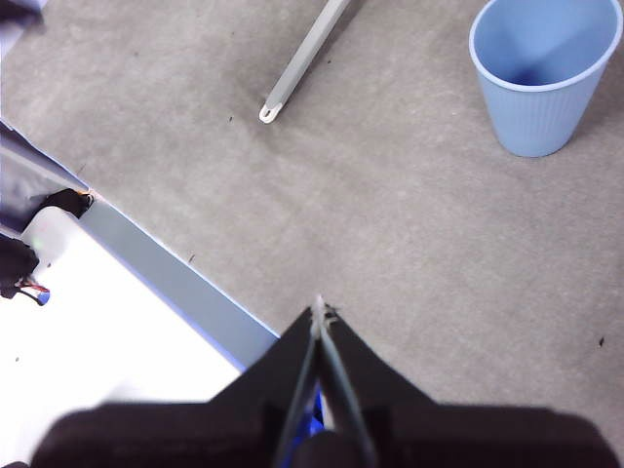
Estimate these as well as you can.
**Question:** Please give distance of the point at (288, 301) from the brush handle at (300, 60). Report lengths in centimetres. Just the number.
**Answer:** 25.3

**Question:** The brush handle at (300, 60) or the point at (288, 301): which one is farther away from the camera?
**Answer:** brush handle at (300, 60)

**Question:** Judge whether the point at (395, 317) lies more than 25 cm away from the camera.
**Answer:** yes

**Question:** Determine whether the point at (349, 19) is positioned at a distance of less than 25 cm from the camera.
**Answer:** no

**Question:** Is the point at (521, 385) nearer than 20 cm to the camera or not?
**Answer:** no

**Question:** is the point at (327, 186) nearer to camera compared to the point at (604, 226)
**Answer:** no

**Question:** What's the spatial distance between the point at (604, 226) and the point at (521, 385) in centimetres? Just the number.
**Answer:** 12.6

